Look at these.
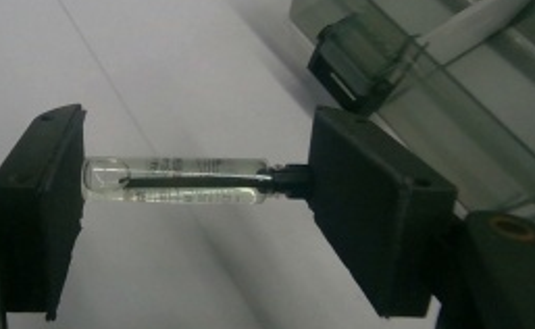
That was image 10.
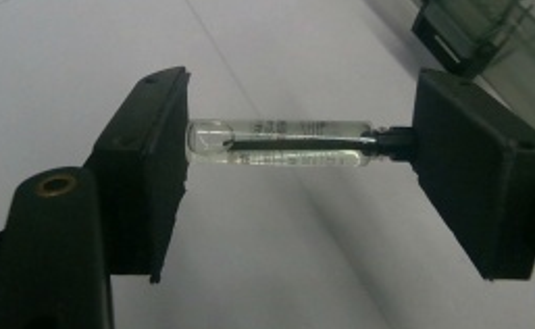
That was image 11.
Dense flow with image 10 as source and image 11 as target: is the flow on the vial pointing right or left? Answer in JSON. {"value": "right"}
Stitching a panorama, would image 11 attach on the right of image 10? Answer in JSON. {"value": "no"}
